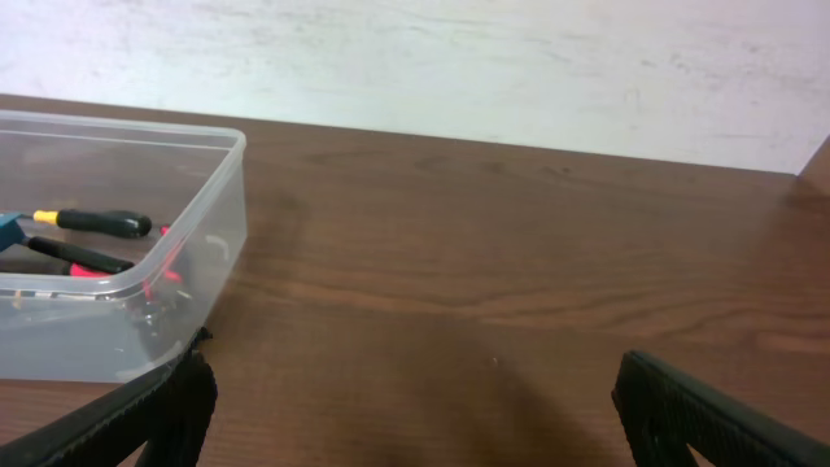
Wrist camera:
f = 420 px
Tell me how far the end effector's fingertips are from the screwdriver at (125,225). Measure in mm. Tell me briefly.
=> The distance from the fingertips to the screwdriver at (125,225) is 361mm.
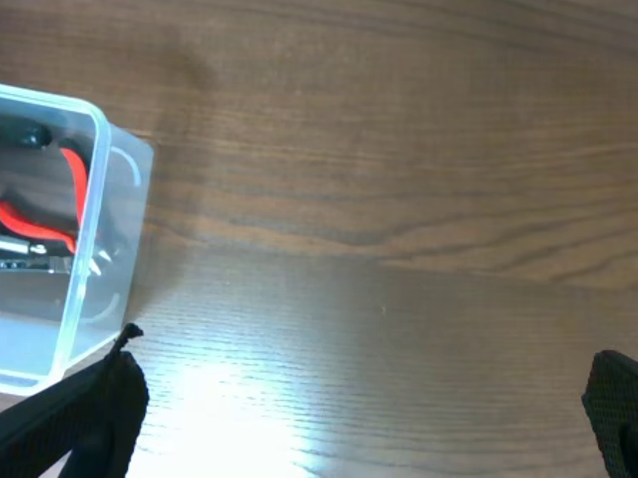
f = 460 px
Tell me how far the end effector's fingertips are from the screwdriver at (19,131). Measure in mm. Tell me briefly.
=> The distance from the fingertips to the screwdriver at (19,131) is 386mm.
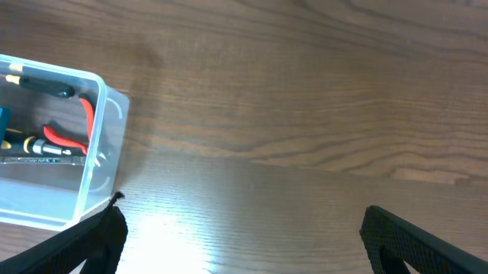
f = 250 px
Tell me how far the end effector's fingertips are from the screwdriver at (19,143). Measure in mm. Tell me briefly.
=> The distance from the fingertips to the screwdriver at (19,143) is 405mm.
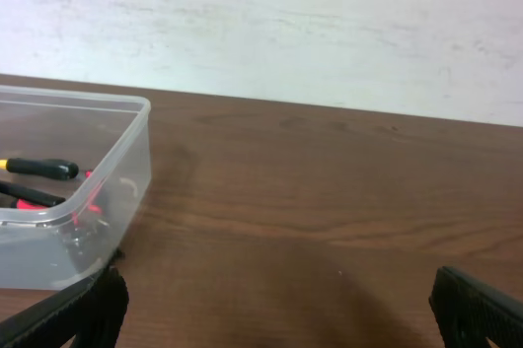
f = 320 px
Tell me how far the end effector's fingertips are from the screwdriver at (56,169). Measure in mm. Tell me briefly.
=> The distance from the fingertips to the screwdriver at (56,169) is 362mm.
